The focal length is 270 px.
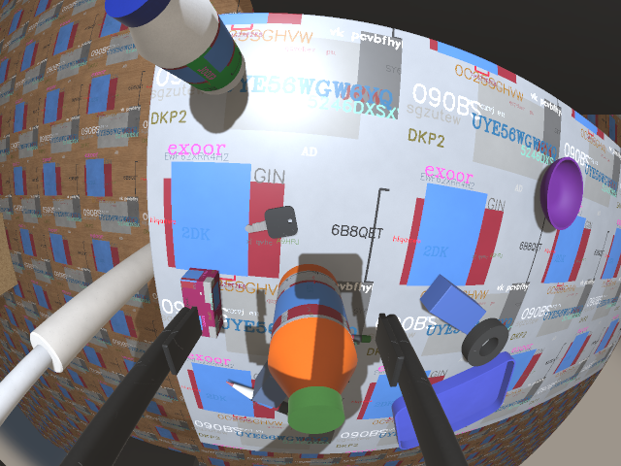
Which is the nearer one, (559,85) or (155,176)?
(155,176)

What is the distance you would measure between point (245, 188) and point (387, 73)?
162mm

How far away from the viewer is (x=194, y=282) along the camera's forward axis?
21.6 centimetres

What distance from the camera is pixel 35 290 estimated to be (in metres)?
1.04

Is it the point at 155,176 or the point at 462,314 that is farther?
the point at 462,314

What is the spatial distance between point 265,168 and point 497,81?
0.838ft

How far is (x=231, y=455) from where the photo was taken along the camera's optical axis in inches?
59.01

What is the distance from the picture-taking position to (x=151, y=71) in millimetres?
780

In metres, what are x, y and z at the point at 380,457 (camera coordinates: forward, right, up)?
(1.573, 0.578, -1.844)

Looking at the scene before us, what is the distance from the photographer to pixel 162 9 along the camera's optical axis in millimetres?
73

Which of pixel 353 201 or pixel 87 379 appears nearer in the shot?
pixel 353 201

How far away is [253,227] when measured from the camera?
23.0 cm

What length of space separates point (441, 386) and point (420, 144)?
31.8 centimetres

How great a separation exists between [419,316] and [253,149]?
0.24 m

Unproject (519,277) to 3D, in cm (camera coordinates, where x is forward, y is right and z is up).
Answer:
(26.3, 26.8, -5.7)

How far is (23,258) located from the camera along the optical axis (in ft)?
3.20

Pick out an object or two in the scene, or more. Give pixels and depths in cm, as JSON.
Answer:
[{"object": "box", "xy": [204, 297], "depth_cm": 22.1}, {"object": "bottle", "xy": [311, 349], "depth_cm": 14.0}, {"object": "block", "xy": [268, 389], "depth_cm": 24.5}, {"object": "bowl", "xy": [562, 192], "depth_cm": 22.7}, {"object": "key", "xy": [277, 222], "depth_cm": 22.9}]

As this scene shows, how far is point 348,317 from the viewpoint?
26.4 centimetres
